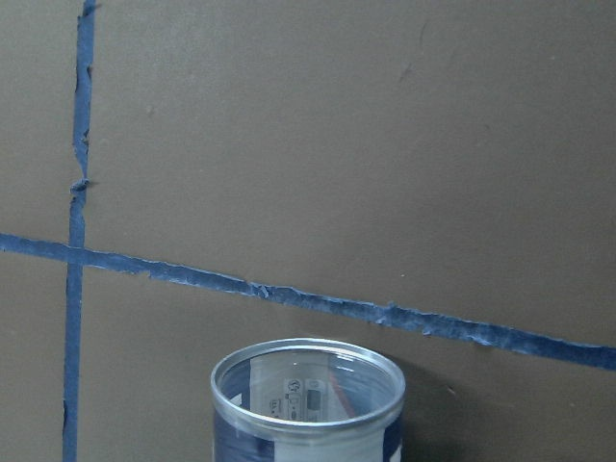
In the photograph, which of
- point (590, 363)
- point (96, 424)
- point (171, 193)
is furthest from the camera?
point (96, 424)

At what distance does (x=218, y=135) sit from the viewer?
0.217 m

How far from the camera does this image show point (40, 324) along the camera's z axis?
0.258 metres

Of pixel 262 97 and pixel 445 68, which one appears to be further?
pixel 262 97

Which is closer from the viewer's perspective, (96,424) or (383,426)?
(383,426)

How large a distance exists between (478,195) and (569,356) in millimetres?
77

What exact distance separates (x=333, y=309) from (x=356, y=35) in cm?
12.4

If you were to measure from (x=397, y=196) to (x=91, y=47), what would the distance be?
174mm

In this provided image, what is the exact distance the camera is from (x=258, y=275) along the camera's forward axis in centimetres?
21.9

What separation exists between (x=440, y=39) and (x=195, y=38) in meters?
0.113

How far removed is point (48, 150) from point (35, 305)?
8.9 centimetres

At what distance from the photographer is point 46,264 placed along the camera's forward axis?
25.2 cm

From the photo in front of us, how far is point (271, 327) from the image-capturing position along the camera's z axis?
220 millimetres

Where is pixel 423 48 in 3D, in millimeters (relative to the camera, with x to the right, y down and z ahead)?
(48, -78, 189)

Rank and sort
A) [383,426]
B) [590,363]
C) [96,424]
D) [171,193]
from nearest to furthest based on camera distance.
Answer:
[383,426] → [590,363] → [171,193] → [96,424]

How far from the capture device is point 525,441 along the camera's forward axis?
0.194 m

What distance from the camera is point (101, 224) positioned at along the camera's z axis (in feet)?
0.787

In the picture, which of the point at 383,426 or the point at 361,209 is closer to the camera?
the point at 383,426

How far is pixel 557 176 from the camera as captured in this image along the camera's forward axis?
7.10 inches

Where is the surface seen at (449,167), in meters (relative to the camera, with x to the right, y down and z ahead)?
(0.060, -0.028, 0.191)

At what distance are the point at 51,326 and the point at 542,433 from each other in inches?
10.16

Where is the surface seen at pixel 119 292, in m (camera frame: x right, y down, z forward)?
(-0.102, 0.032, 0.241)

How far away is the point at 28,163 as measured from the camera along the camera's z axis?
249 millimetres
